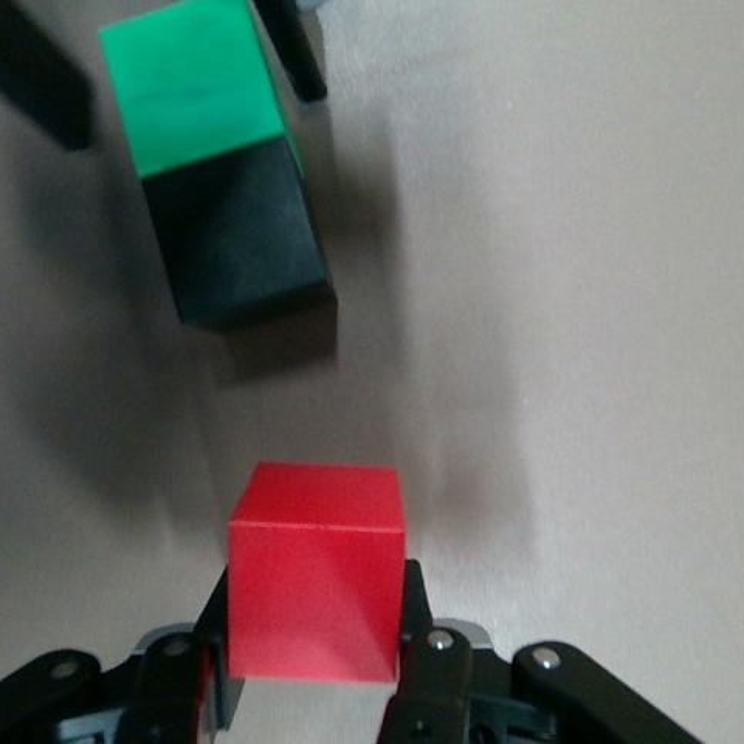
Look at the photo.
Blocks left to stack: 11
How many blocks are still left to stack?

There are 11 blocks left to stack.

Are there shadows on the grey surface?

Yes, there are.

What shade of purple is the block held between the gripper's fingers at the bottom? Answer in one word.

Red

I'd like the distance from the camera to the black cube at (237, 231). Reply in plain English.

Somewhere near 13.2cm.

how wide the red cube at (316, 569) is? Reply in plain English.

Approximately 3.5cm.

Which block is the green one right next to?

The green block is right next to the black block.

